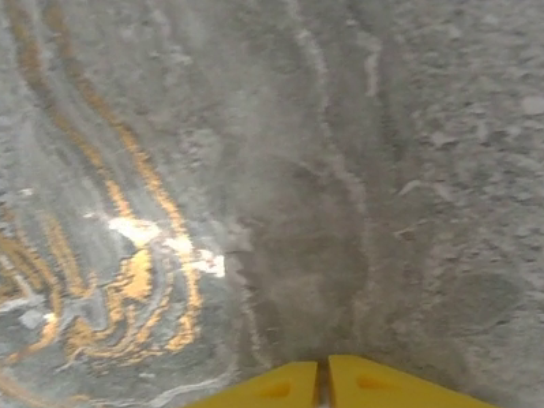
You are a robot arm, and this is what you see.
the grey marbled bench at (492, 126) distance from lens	0.073 metres.
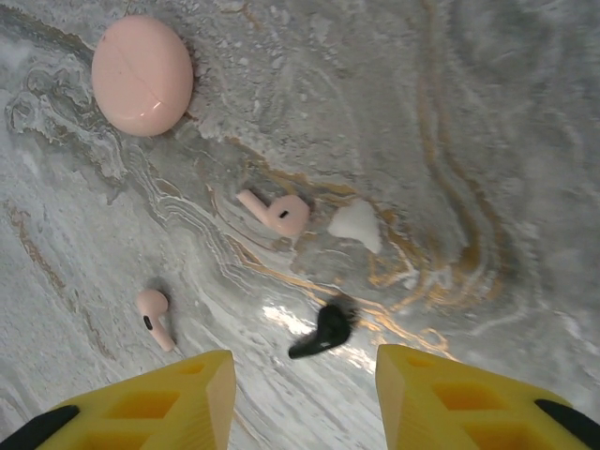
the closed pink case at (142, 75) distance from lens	0.149 metres.
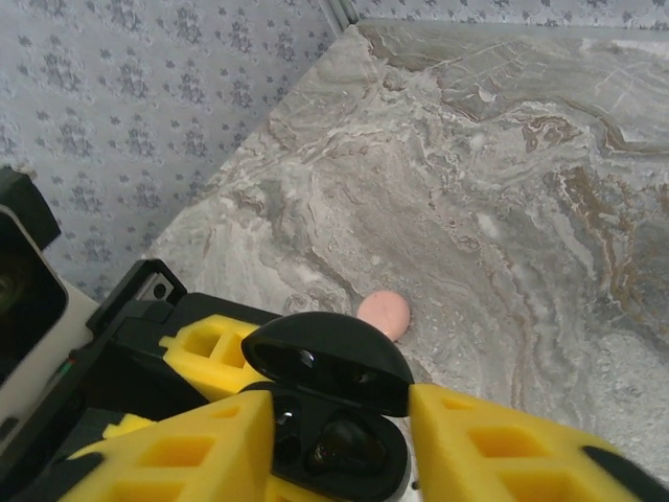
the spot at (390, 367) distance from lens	0.093 metres.
